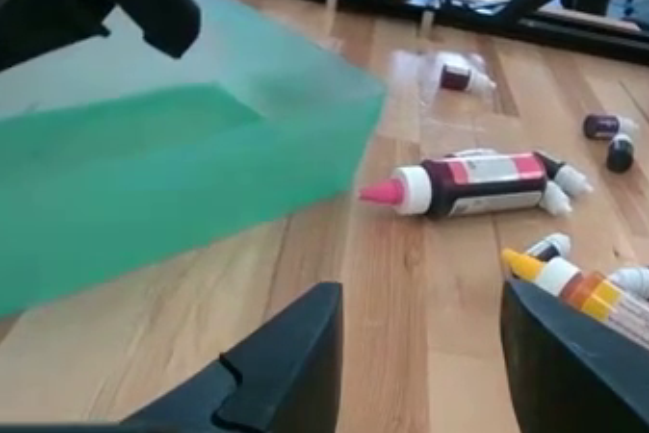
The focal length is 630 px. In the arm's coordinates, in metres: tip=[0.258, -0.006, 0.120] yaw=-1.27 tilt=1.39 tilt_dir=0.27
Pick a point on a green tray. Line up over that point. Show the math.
Green tray: at (201, 120)
Going straight down, the gripper lands: below the image
Error right in the image ≈ -0.109 m
Error up in the image ≈ 0.316 m
Image right, in the arm's axes = (cos(yaw), sin(yaw)) = (cos(-1.27), sin(-1.27)) = (0.296, -0.955)
Image up, in the arm's axes = (-sin(yaw), cos(yaw)) = (0.955, 0.296)
Move = error right · image right + error up · image up = -0.109 · (0.296, -0.955) + 0.316 · (0.955, 0.296) = (0.270, 0.198) m
New position = tip + move = (0.258, -0.006) + (0.270, 0.198) = (0.528, 0.192) m
Distance to move = √(0.270² + 0.198²) = 0.335 m
Lined up before moving (within 0.02 m)? 0.335 ≥ 0.02, so no
